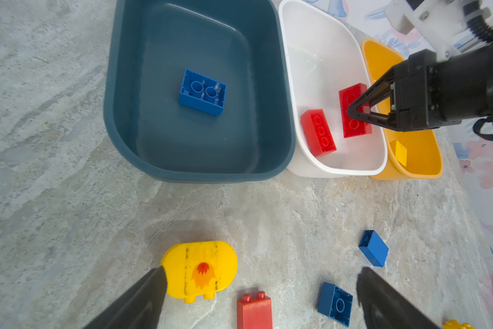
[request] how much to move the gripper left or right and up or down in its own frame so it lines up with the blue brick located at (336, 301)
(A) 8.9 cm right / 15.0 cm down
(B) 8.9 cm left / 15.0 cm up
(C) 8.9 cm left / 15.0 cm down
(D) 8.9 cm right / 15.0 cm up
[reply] (A)
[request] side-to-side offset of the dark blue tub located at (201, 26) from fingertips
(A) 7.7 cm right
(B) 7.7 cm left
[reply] (B)
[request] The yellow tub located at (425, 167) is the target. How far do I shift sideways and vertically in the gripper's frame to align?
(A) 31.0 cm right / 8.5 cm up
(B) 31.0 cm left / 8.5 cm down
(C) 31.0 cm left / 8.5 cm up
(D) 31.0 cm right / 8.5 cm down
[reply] (D)
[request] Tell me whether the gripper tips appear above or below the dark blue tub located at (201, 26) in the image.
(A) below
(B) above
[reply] (A)
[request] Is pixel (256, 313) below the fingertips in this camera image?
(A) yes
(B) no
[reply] (A)
